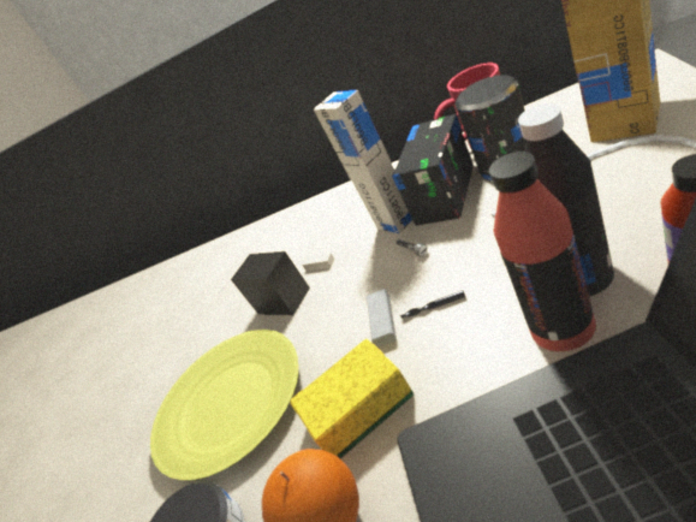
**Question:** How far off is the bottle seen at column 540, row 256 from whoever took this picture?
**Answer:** 14.1 inches

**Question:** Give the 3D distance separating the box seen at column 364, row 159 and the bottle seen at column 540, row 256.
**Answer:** 11.1 inches

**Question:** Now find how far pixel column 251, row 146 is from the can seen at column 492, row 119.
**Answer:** 17.8 inches

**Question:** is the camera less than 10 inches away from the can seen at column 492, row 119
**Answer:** no

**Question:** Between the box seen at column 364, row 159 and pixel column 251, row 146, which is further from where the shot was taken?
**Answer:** pixel column 251, row 146

